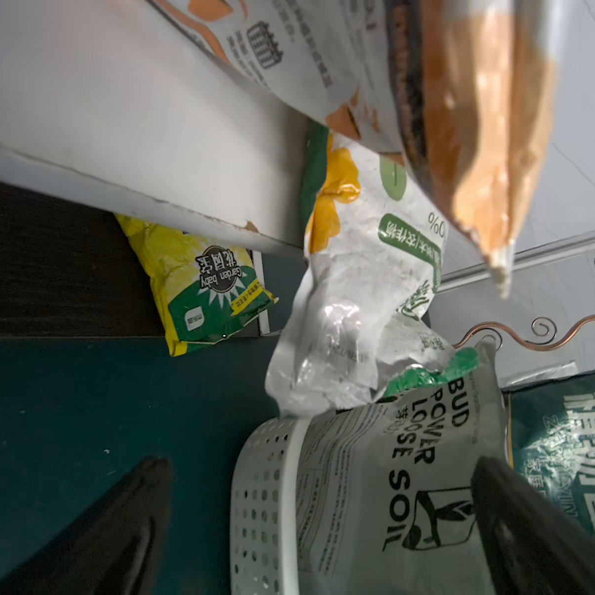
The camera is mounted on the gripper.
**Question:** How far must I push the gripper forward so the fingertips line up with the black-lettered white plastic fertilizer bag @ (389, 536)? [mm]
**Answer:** The black-lettered white plastic fertilizer bag @ (389, 536) is 48 millimeters ahead.

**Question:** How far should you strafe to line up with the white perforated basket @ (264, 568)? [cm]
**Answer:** My estimate is 3.7 centimeters to the left.

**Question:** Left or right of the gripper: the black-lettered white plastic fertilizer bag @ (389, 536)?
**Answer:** Hmm, right.

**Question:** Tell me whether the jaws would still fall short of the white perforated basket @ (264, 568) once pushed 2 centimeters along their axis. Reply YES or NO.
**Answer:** YES

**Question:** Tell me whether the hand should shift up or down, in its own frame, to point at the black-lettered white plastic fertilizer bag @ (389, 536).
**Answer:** In gripper coordinates, pointing straight at the black-lettered white plastic fertilizer bag @ (389, 536) requires the gripper to move down.

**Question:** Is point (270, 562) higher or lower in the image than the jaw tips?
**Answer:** Point (270, 562) is lower in the image.

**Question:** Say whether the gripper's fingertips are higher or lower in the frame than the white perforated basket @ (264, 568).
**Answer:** In the frame, the gripper's fingertips appear higher than the white perforated basket @ (264, 568).

